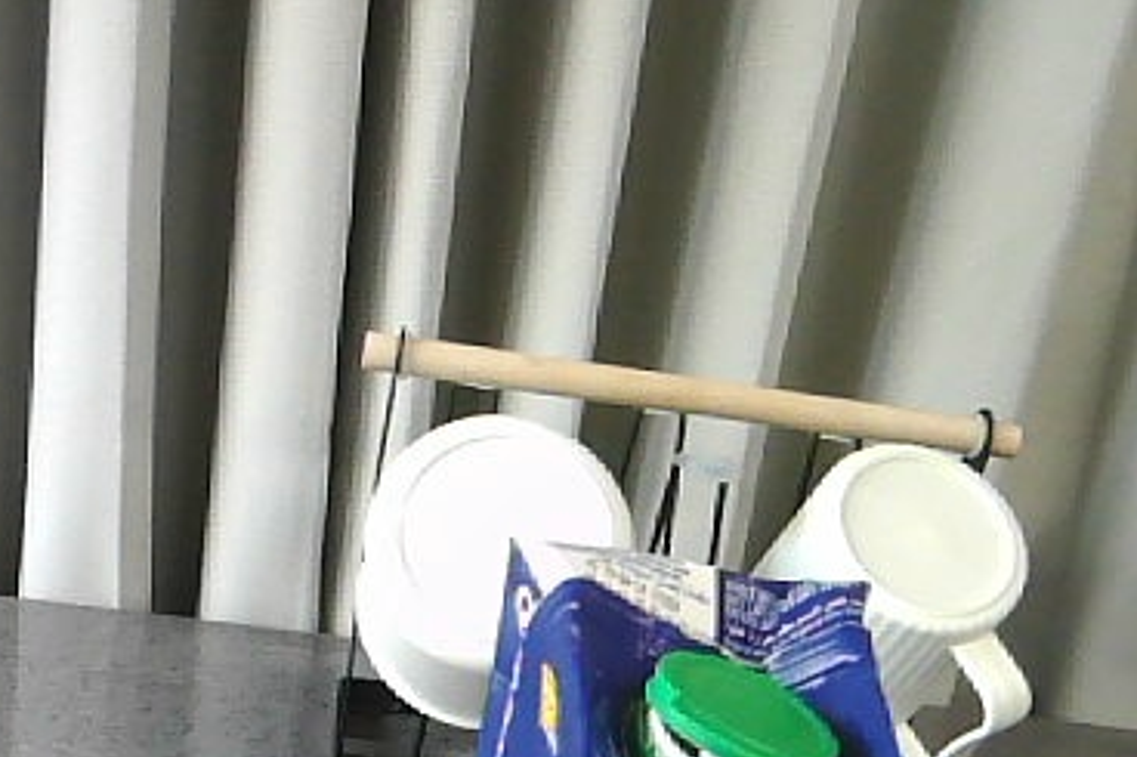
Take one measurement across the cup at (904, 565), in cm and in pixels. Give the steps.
Real size ≈ 10.0 cm
Endpoints: (833, 471), (1019, 717)
Size in pixels = √((1019 − 833)² + (717 − 471)²) = 308 px
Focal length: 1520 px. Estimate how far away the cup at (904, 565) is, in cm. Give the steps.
Distance = focal length × real size ÷ size in pixels = 1520 × 10.0 ÷ 308 = 49.4 cm
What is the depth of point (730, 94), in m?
0.655
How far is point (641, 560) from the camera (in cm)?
25.9
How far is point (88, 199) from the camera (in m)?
0.646
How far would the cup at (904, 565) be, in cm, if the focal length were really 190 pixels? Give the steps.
Distance = focal length × real size ÷ size in pixels = 190 × 10.0 ÷ 308 = 6.2 cm
